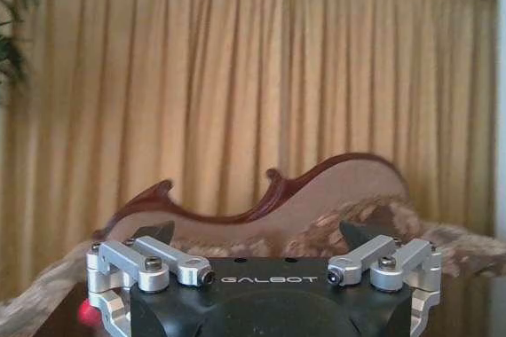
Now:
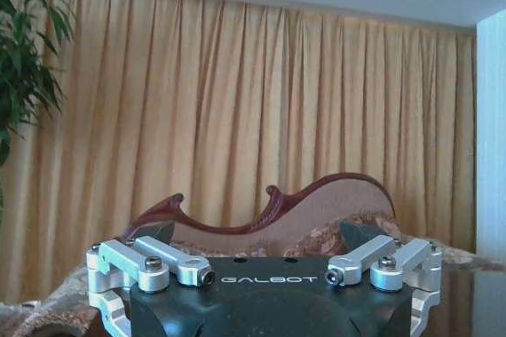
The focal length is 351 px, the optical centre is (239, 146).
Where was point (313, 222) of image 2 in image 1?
[319, 209]
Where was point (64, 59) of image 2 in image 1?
[35, 31]
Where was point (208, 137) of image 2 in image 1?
[200, 117]
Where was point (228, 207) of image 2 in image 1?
[224, 194]
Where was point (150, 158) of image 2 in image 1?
[137, 140]
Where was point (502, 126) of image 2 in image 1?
out of view
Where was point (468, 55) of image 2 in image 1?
[486, 21]
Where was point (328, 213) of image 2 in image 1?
[336, 198]
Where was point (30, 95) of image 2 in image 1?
out of view
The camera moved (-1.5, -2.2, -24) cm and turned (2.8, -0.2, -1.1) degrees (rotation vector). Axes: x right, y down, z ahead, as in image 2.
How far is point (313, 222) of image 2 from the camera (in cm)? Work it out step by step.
Same point in image 1: (319, 209)
Lens distortion: small
Corrected for the turn = (319, 209) rotated by (-2.8, 0.2, 1.1) degrees = (320, 228)
Disparity in x = 320 − 313 = 7 px, too small to triangulate
Depth by eye ≈ 201.6 cm
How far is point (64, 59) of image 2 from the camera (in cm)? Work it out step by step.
Same point in image 1: (35, 31)
Lens distortion: small
Corrected for the turn = (35, 31) rotated by (-2.8, 0.2, 1.1) degrees = (42, 46)
Disparity in x = 42 − 64 = -22 px
Pixels from centre = 42 − 239 = -197 px
Depth = (focal length × move right − pixels from centre × move ahead) ÷ disparity = (351 × (-1.5) − (-197) × (-24)) ÷ (-22) = (-526.5 − 4728) ÷ (-22) = -5254.5 ÷ (-22) = 238.8 cm
